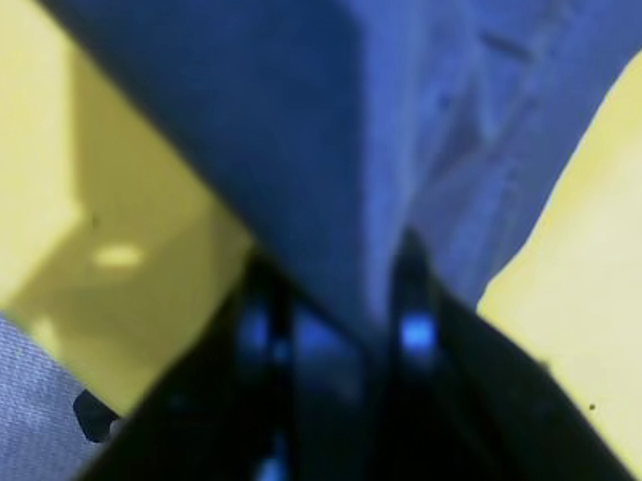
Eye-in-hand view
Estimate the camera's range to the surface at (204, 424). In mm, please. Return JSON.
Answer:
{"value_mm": 82}
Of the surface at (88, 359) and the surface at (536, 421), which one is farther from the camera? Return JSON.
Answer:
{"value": "surface at (88, 359)"}
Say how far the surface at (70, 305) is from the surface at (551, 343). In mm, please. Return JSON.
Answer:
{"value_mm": 132}
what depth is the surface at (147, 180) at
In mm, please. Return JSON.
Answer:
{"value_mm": 203}
